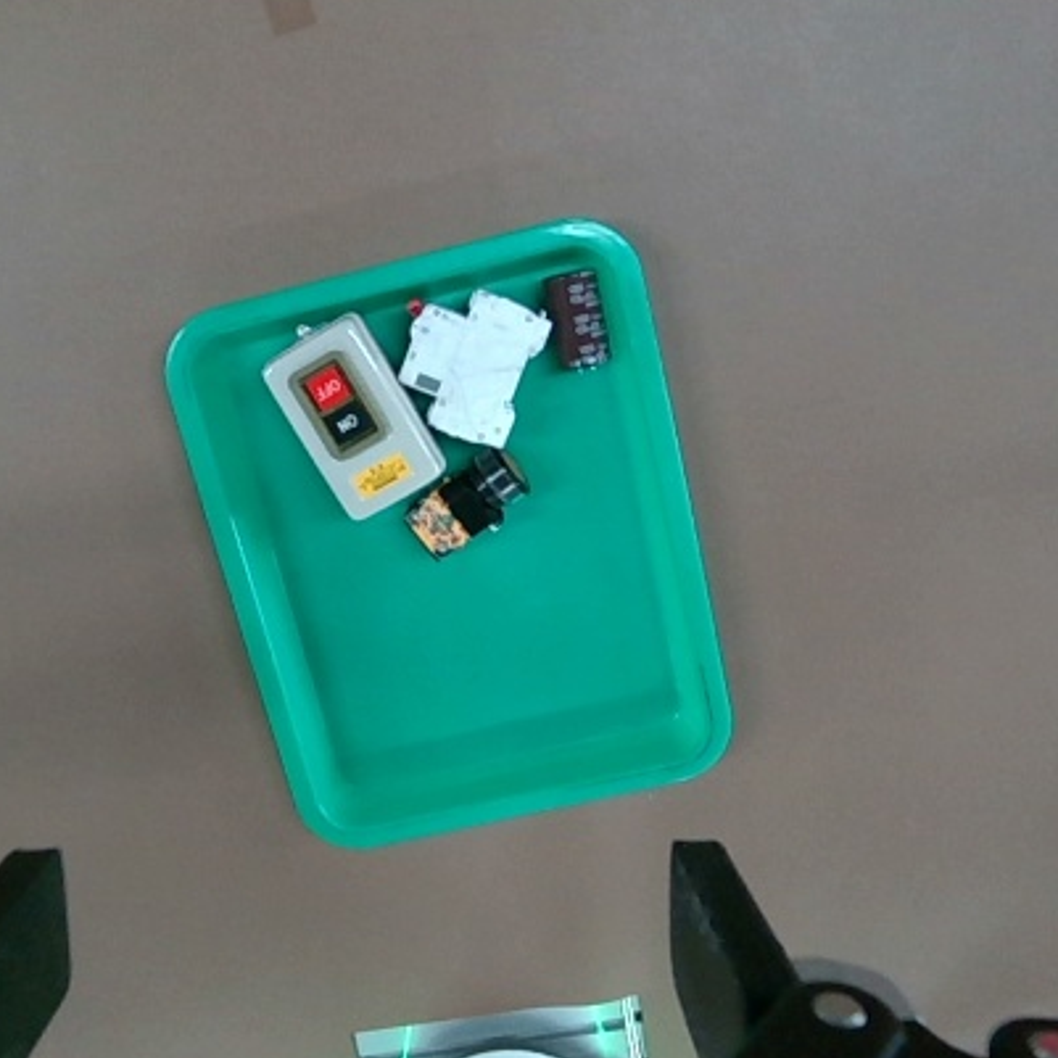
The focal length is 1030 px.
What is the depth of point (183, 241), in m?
0.562
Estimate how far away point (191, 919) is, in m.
0.665
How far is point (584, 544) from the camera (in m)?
0.598
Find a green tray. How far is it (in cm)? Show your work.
Pixel: (531, 671)
Endpoints: (390, 265), (521, 814)
Size in the image = √((521 − 390)² + (814 − 265)²) = 564 px
Real size ≈ 33.1 cm
Depth = focal length × real size ÷ size in the image = 1030 × 33.1 ÷ 564 = 60.4 cm
